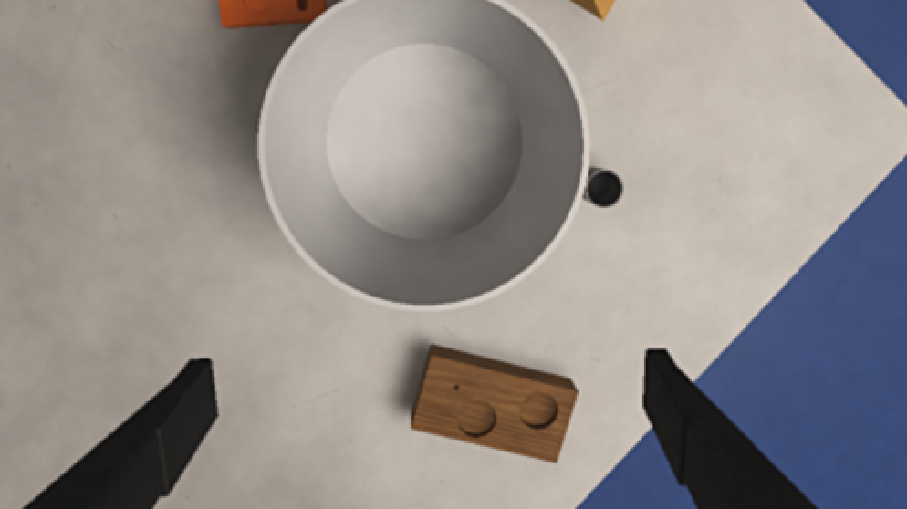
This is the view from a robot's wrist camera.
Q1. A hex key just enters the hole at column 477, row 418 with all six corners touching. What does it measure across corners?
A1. 3.5 centimetres

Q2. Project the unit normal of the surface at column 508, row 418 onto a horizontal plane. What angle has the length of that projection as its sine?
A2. 0°

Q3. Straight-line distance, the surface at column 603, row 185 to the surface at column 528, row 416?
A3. 22.2 centimetres

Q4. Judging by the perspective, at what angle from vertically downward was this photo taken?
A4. 12°

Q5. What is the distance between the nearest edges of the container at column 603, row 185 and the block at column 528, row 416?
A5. 16.6 centimetres

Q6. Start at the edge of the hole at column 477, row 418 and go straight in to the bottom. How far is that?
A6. 0.8 centimetres

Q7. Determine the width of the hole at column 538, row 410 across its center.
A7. 3.5 centimetres

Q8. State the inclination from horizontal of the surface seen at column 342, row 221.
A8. 76°

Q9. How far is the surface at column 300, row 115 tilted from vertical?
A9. 12°

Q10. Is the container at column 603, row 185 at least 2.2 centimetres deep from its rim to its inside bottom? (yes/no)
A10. yes

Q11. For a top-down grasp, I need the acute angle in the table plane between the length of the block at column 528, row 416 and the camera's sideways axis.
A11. 16°

